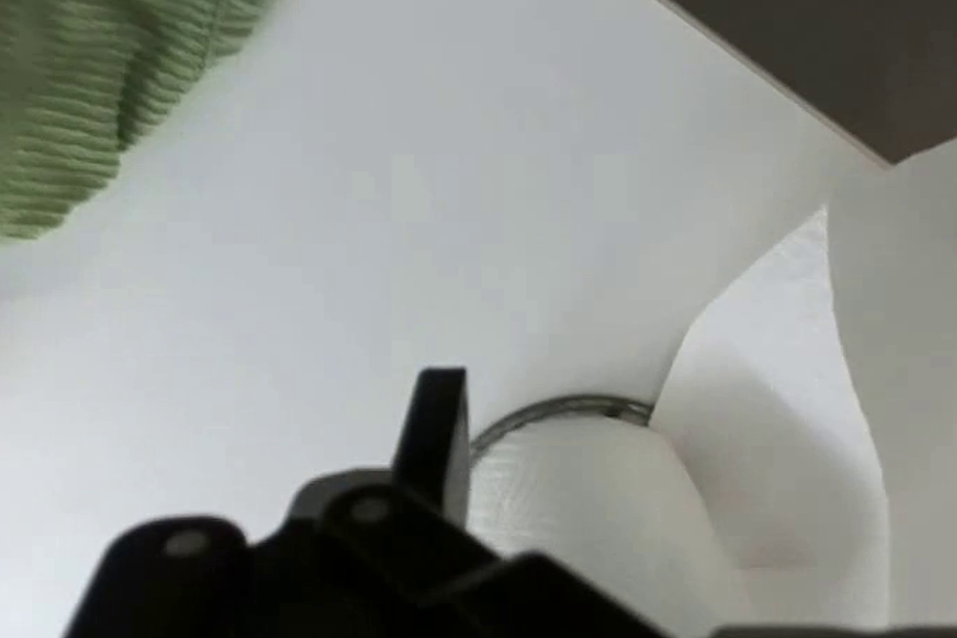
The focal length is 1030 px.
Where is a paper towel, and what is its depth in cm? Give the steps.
Position in the image: (583, 497)
Opposite edges: (491, 450), (735, 569)
Size in the image = sqrt((735 - 491)^2 + (569 - 450)^2) = 271 px
Real size: about 10.6 cm
Distance from the camera = focal length * real size / size in the image = 1030 * 10.6 / 271 = 40.3 cm
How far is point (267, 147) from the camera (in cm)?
35.6
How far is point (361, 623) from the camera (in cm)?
11.4
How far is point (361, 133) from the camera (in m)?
0.36
